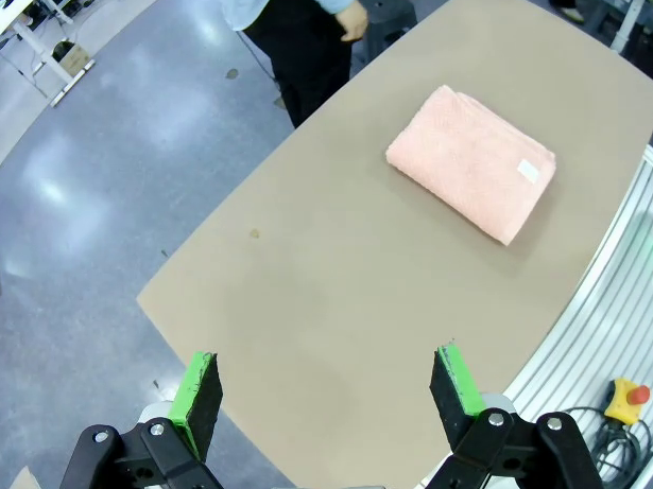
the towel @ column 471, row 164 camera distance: 602 millimetres
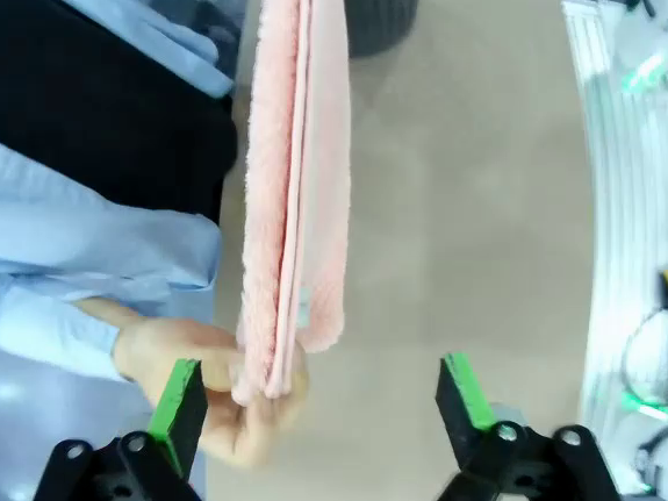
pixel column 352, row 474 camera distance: 592 millimetres
